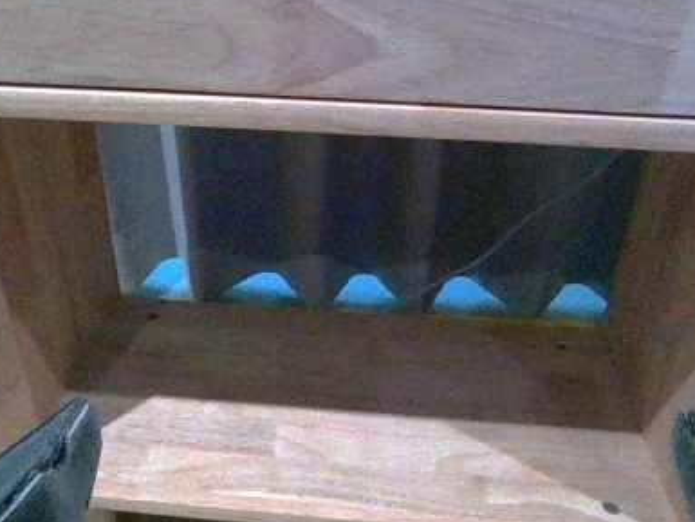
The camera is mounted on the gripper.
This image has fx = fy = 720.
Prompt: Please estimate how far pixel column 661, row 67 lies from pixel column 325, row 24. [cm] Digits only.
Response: 17.2

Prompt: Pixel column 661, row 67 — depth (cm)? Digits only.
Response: 37.3

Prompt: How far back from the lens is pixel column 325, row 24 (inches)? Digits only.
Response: 14.7

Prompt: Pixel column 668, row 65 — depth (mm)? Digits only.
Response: 373

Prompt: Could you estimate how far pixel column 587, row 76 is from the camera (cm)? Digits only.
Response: 37.9

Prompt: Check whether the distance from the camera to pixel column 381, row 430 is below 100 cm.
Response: yes

